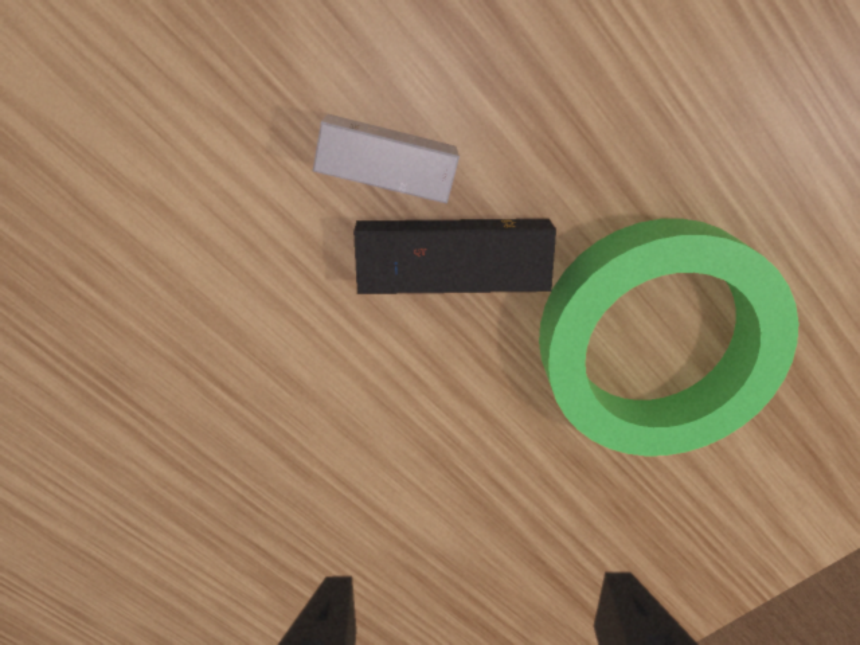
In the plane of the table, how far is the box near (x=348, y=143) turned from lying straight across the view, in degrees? 14 degrees
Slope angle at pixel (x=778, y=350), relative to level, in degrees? 0 degrees
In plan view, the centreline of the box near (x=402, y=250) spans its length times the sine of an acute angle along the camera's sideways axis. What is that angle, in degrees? 87 degrees
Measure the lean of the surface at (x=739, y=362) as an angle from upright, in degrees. 0 degrees
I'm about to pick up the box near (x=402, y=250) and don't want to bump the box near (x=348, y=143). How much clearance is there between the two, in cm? 1.3 centimetres
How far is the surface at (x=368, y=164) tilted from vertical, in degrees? 90 degrees
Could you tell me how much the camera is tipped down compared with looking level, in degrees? 65 degrees
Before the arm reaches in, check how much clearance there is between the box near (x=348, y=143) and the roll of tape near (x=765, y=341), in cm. 6.5 centimetres
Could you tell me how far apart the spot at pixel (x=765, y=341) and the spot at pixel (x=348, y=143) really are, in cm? 19.4 centimetres
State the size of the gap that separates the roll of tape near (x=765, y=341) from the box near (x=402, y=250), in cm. 0.6 centimetres
